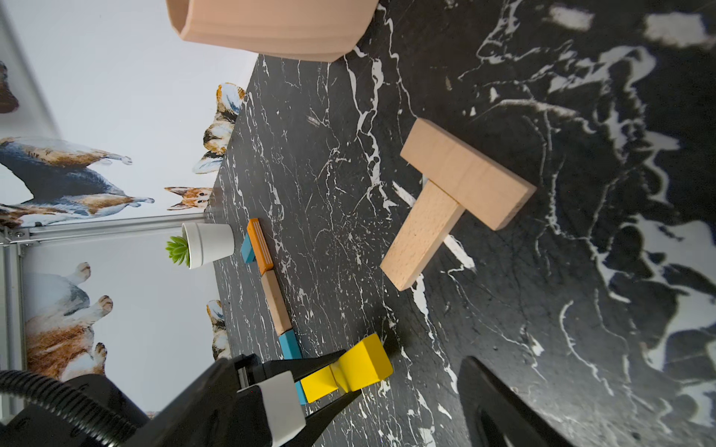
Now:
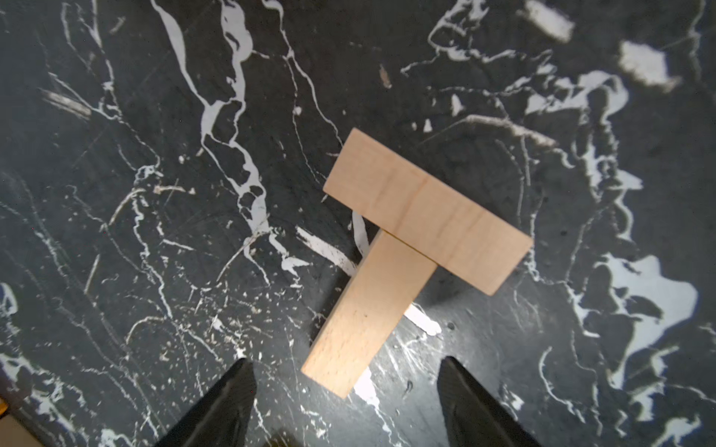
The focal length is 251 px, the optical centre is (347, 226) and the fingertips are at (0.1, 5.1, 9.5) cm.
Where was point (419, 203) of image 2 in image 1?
[449, 161]
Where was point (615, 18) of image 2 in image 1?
[638, 0]
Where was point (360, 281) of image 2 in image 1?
[413, 211]
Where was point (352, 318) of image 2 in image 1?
[407, 235]
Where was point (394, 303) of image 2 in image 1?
[431, 228]
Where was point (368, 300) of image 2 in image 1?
[417, 224]
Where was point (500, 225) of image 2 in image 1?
[502, 176]
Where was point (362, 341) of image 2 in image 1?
[412, 252]
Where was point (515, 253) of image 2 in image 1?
[514, 198]
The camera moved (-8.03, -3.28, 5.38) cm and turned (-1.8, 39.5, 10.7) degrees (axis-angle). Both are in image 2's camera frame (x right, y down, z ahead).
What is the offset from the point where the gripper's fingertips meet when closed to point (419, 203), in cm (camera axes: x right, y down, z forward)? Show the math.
Match in image 1: (449, 161)
Lens distortion: small
With the camera's turn undone = (449, 161) rotated by (1.8, -39.5, -10.7) degrees = (255, 152)
Disparity in x = 255 - 419 = -164 px
Pixels from centre = 255 - 347 = -92 px
Depth = (focal length × move right - pixels from centre × move ahead) / disparity = (251 × (-8.03) - (-92) × 5.38) / (-164) = (-2015.53 - (-494.96)) / (-164) = -1520.57 / (-164) = 9.3 cm
Right of the camera = (x - centre x) × depth / focal length = (419 - 347) × 9.3 / 251 = 2.7 cm
Down from the camera = (y - centre y) × depth / focal length = (203 - 226) × 9.3 / 251 = -0.9 cm
Offset = (right, down, depth) - fingertips = (2.7, -0.9, 9.3) - (0.1, 5.1, 9.5) = (2.6, -6.0, -0.2) cm
Would the fingertips close on that exact spot? no
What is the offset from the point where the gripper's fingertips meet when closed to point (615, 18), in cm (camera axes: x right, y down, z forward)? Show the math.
Match in image 1: (638, 0)
Lens distortion: small
With the camera's turn undone = (638, 0) rotated by (1.8, -39.5, -10.7) degrees = (364, 38)
Disparity in x = 364 - 615 = -251 px
Pixels from centre = 364 - 347 = 17 px
Depth = (focal length × move right - pixels from centre × move ahead) / disparity = (251 × (-8.03) - 17 × 5.38) / (-251) = (-2015.53 - 91.46) / (-251) = -2106.99 / (-251) = 8.4 cm
Right of the camera ≈ 9.0 cm
Down from the camera ≈ -6.5 cm
Offset = (right, down, depth) - fingertips = (9.0, -6.5, 8.4) - (0.1, 5.1, 9.5) = (8.9, -11.6, -1.1) cm
Would the fingertips close on that exact spot? no
